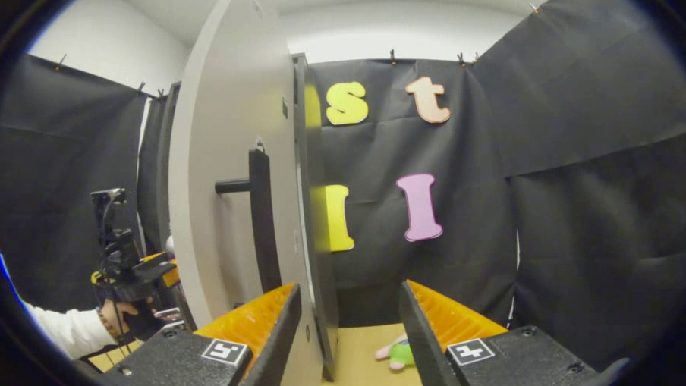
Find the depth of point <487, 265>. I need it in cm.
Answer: 88.1 cm.
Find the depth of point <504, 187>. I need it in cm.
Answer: 88.6 cm.
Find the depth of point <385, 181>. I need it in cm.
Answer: 101.9 cm.
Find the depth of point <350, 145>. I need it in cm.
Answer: 107.1 cm.
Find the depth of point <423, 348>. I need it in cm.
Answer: 8.3 cm.
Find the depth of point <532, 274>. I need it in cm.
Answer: 72.4 cm.
